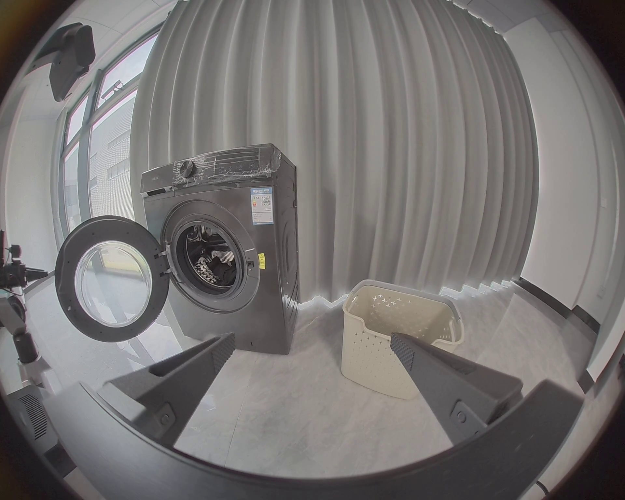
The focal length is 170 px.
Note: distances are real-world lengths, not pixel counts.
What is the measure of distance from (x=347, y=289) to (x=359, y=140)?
927 millimetres

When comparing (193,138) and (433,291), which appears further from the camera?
(433,291)

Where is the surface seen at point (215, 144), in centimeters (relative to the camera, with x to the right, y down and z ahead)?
(-56.8, -62.2, 81.1)

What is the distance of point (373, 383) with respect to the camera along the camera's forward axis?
0.499 meters

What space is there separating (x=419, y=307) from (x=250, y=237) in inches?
26.39

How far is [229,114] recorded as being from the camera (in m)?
0.741

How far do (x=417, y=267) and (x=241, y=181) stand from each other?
1.116 m

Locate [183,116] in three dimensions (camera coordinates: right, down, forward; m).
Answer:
(-0.801, -0.827, 0.707)

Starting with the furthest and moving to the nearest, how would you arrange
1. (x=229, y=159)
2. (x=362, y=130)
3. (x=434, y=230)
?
(x=434, y=230) → (x=362, y=130) → (x=229, y=159)

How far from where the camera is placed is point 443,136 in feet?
2.365

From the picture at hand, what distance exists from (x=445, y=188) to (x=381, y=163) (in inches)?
18.48

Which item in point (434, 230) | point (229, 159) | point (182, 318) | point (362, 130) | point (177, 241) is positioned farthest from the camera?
point (434, 230)

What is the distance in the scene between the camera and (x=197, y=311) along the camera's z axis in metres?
0.642

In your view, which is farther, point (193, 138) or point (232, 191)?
point (193, 138)

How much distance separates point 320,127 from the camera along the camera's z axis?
79.7 cm

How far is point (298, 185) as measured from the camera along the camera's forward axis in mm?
847

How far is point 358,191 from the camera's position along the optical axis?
91.4 cm

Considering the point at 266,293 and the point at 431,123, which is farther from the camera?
the point at 431,123

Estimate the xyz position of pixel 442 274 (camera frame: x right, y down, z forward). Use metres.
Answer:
(0.924, 0.175, 1.009)

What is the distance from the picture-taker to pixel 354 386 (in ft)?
1.769

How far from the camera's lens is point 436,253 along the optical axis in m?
0.990

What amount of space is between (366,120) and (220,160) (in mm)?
776

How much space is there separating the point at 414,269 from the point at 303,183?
0.881 meters
